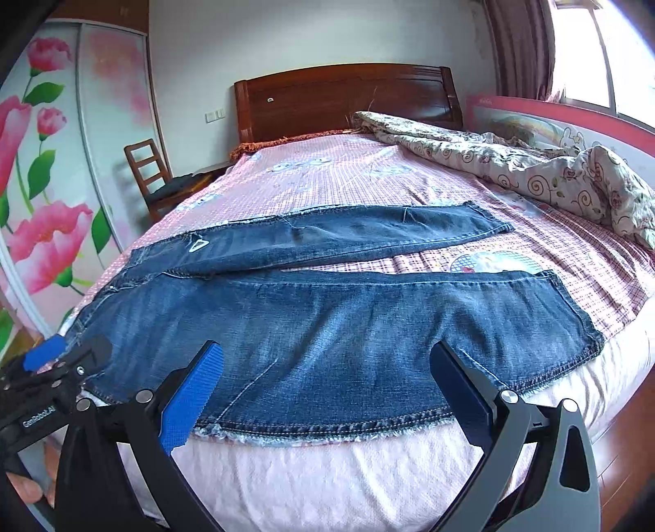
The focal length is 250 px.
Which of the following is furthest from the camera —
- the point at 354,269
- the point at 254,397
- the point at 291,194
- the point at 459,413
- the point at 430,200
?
the point at 291,194

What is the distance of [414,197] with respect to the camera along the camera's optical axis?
0.55 meters

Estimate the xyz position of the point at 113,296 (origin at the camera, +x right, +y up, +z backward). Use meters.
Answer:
(-0.354, -0.038, -0.304)

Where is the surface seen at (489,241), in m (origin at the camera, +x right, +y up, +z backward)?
(0.265, 0.054, -0.350)

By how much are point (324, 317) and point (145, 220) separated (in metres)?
1.92

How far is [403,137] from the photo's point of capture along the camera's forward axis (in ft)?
3.44

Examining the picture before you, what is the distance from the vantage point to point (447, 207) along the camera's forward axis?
18.88 inches

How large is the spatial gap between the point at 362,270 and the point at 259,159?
3.775 feet

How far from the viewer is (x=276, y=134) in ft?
5.66

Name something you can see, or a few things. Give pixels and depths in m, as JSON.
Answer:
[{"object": "pink checked sheet", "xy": [328, 172], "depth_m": 0.823}, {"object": "wooden headboard", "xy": [348, 98], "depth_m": 1.623}, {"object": "rumpled floral quilt", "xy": [532, 172], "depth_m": 0.451}]

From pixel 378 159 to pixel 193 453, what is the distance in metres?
1.04

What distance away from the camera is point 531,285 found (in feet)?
0.80

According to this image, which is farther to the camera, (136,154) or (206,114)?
(206,114)

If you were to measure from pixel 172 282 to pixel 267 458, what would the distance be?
28.7 cm

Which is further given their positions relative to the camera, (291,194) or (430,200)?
(291,194)

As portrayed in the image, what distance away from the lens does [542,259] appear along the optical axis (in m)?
0.29

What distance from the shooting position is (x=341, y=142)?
1231 millimetres

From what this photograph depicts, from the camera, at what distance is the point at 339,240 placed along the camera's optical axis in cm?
35.5
